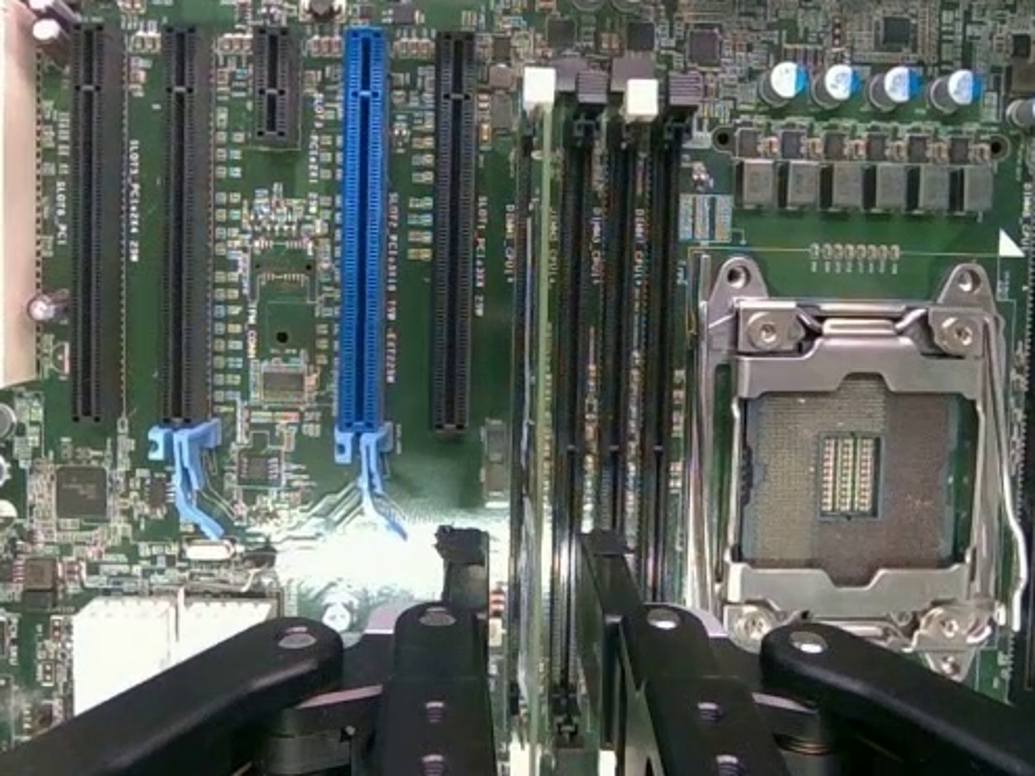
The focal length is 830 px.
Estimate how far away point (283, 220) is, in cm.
19.3
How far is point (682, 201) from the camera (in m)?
0.195
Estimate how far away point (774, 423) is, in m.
0.194
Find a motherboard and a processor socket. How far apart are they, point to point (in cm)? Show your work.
Motherboard: at (331, 212), depth: about 19.3 cm
Processor socket: at (852, 469), depth: about 19.6 cm
Difference across the image: about 13.8 cm
Depth difference = 19.6 - 19.3 = 0.3 cm
Straight-line distance = sqrt(difference across the image^2 + depth difference^2) = sqrt(13.8^2 + 0.3^2) = 13.8 cm
